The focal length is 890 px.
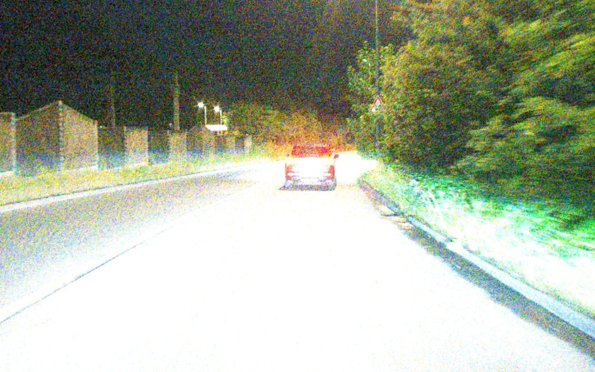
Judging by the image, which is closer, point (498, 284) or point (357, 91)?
point (498, 284)

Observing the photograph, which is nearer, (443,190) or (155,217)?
(443,190)

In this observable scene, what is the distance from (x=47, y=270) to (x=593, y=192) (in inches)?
245

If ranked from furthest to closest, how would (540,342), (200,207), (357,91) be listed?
(357,91) > (200,207) > (540,342)

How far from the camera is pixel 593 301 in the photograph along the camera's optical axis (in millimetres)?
7746

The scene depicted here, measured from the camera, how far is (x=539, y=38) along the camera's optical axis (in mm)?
11614

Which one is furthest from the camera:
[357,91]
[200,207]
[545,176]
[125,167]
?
[357,91]

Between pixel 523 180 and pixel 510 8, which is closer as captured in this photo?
pixel 523 180

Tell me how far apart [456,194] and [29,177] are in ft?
43.7

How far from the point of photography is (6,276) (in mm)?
10211

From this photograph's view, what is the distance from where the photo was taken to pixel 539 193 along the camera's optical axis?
9231 mm

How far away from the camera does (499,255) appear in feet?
36.2

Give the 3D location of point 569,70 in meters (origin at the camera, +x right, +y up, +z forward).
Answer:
(2.61, 1.06, 8.57)

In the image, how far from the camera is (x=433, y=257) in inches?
494

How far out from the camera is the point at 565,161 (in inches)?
345

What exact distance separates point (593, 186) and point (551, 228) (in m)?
2.33

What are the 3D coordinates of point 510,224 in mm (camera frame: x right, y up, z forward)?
(2445, -417, 10284)

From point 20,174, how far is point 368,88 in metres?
25.4

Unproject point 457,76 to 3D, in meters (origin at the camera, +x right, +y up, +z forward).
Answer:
(2.53, 1.64, 14.04)

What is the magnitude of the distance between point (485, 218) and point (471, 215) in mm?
312

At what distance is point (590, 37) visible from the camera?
8.50 metres

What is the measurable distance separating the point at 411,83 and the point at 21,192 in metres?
11.1

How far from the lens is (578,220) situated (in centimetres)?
954
